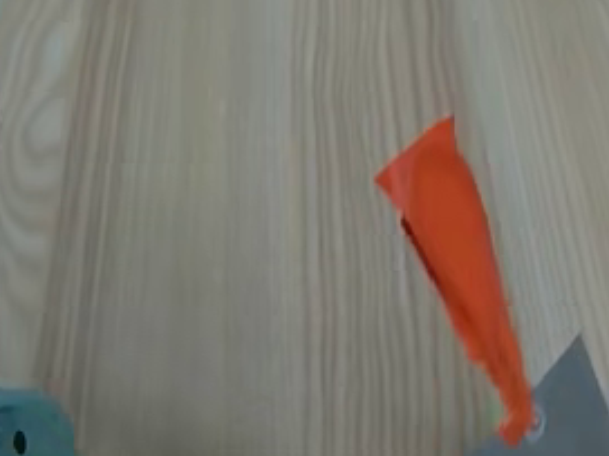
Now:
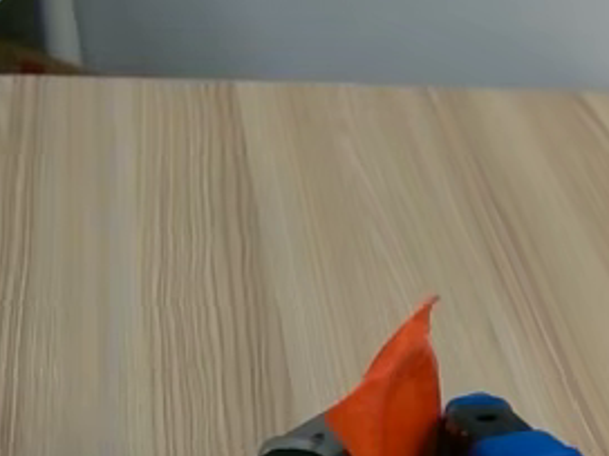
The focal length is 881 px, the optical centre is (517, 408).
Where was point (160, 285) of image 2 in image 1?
[313, 61]
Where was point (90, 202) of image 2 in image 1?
out of view
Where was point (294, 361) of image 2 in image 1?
[501, 192]
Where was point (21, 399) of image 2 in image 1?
[114, 204]
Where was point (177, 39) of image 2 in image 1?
out of view
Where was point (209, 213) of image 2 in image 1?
out of view
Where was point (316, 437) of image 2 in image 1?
on the gripper
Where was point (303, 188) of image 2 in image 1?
out of view
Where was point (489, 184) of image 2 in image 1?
out of view
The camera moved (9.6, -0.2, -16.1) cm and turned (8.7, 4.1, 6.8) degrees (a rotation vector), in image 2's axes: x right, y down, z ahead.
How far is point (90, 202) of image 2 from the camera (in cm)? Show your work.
In image 1: out of view, so can't triangulate
Depth by eye ~ 59.7 cm
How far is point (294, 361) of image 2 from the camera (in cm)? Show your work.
In image 1: (501, 192)
Lens distortion: small
With the camera's turn undone = (501, 192) rotated by (-8.7, -4.1, -6.8) degrees = (422, 336)
Shift in x = 422 - 294 = 128 px
Pixels from centre = 422 - 517 = -95 px
Depth = (focal length * move right - pixels from centre * move ahead) / shift = (881 * 9.6 - (-95) * (-16.1)) / 128 = (8457.6 - 1529.5) / 128 = 6928.1 / 128 = 54.1 cm
